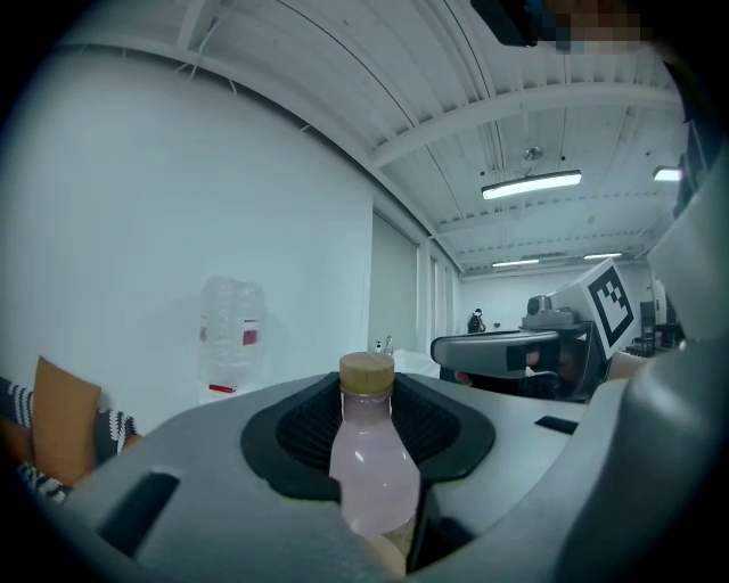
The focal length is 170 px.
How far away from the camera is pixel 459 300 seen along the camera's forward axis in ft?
15.882

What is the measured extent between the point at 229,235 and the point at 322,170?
0.977 meters

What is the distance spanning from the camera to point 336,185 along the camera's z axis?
141.0cm

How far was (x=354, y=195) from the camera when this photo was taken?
5.254 ft

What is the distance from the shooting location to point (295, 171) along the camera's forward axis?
3.574 ft

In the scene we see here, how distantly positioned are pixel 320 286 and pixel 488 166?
91.75 inches

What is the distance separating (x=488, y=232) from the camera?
3084 mm

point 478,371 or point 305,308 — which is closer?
point 478,371

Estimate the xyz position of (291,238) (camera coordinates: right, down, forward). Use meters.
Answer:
(-0.493, -0.337, 1.065)

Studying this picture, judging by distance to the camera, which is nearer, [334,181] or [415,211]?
[334,181]

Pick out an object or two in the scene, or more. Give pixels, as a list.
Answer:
- small clear pinkish wooden-capped bottle [373,479]

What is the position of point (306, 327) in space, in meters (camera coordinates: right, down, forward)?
(-0.394, 0.260, 1.113)

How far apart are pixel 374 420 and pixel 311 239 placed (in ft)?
4.098

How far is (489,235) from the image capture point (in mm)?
3155

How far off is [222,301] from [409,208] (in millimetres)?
2508

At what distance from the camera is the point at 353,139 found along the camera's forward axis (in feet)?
4.593

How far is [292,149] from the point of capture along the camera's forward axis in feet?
3.461

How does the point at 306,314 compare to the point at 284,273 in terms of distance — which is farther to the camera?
the point at 306,314
